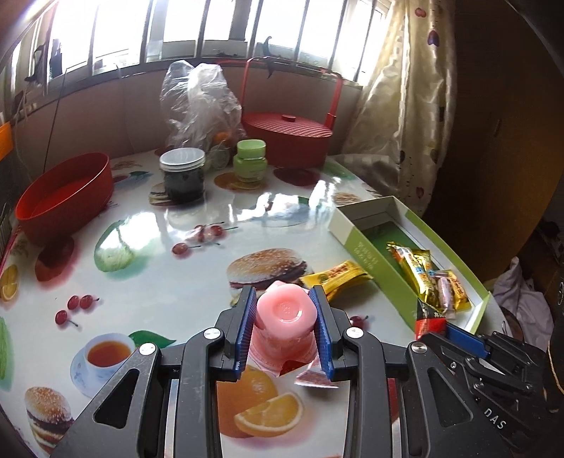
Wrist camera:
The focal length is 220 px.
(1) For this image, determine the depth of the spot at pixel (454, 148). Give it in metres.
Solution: ~0.643 m
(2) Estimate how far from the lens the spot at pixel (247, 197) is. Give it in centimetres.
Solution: ~33.0 cm
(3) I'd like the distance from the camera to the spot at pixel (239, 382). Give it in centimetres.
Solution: ~13.9 cm
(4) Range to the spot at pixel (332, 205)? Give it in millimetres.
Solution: ~353 mm
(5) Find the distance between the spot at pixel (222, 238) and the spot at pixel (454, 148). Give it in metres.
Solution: ~0.943 m
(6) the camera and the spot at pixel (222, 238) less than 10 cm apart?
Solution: No
